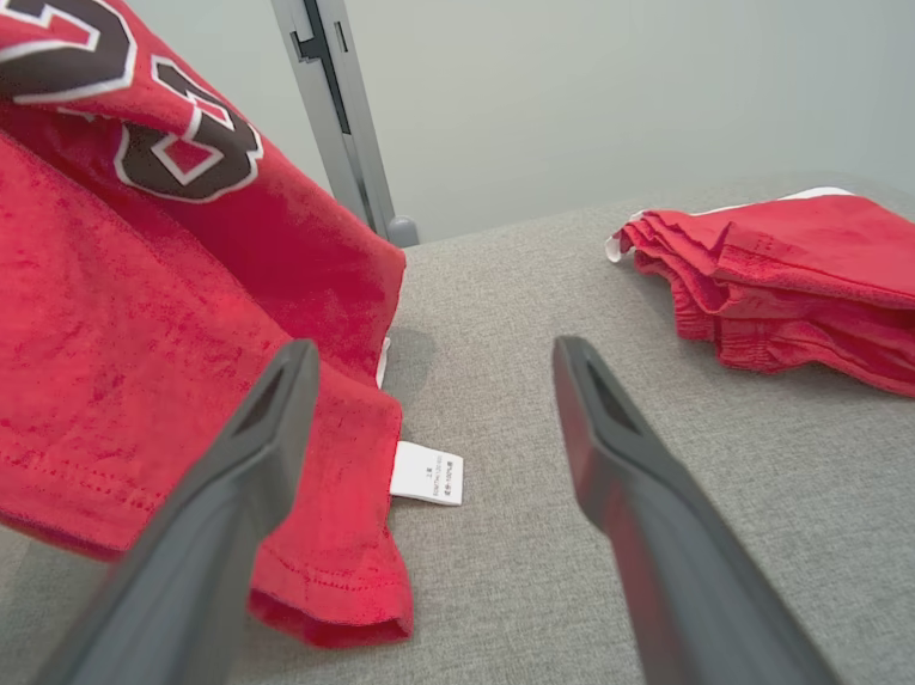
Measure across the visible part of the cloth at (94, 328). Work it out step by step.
True size ≈ 15.1 cm
Endpoints: (11, 524), (201, 79)
Apparent size = sqrt((201 - 11)^2 + (524 - 79)^2) = 484 px
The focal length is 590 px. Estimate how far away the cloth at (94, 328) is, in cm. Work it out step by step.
Distance from the camera = focal length * true size / apparent size = 590 * 15.1 / 484 = 18.4 cm
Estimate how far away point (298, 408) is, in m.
0.093
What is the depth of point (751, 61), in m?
0.741
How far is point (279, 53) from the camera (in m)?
0.723
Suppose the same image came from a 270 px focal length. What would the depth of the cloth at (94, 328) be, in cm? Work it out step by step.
Distance from the camera = focal length * true size / apparent size = 270 * 15.1 / 484 = 8.4 cm
